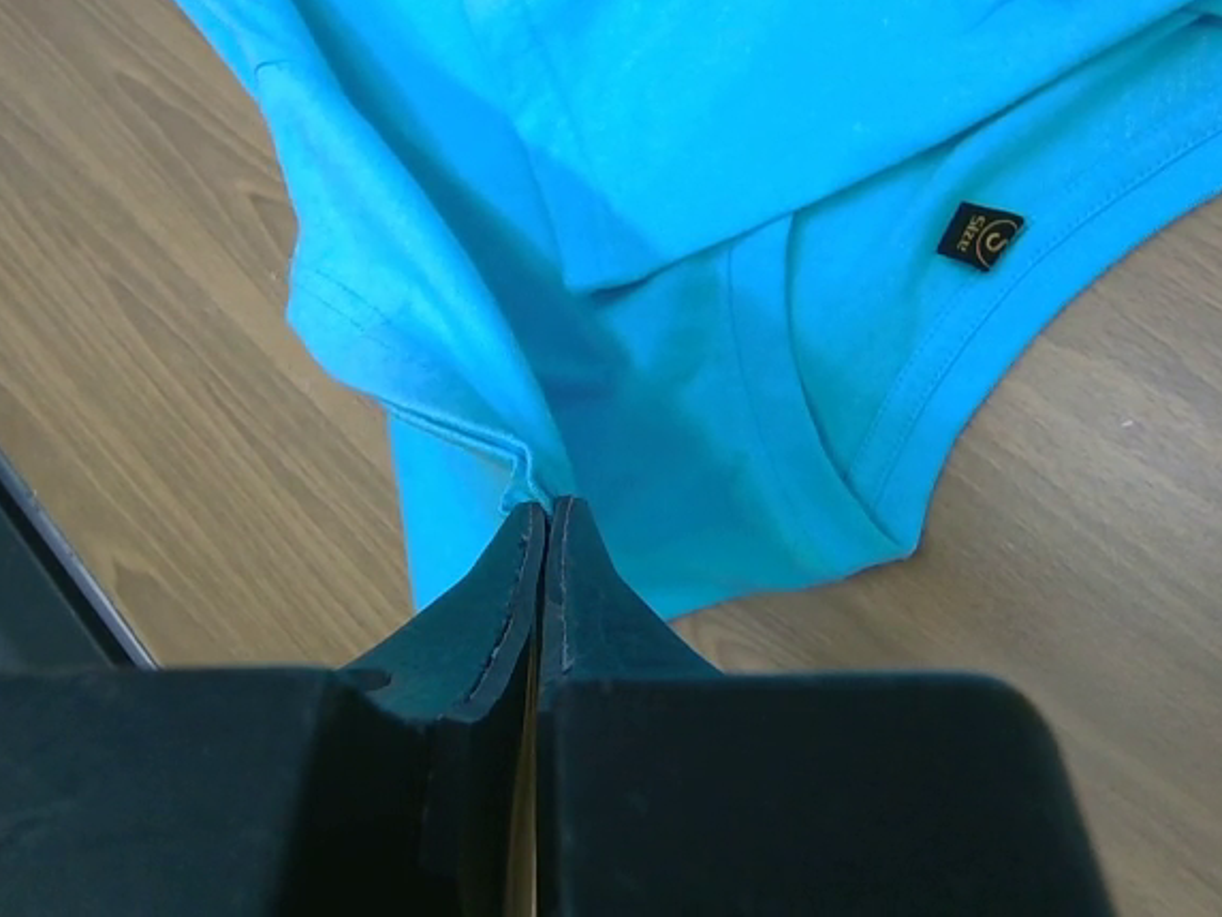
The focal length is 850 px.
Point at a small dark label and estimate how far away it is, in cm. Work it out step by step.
Position in the image: (979, 231)
Opposite edges: (951, 219), (1006, 247)
Span in pixels = √((1006 − 951)² + (247 − 219)²) = 62 px
True span ≈ 1.5 cm
Depth = focal length × true span / span in pixels = 850 × 1.5 / 62 = 20.6 cm
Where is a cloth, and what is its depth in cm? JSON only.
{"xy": [633, 157], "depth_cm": 25.5}
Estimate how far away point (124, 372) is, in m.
0.36
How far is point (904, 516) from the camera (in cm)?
23.0
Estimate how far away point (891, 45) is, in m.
0.23
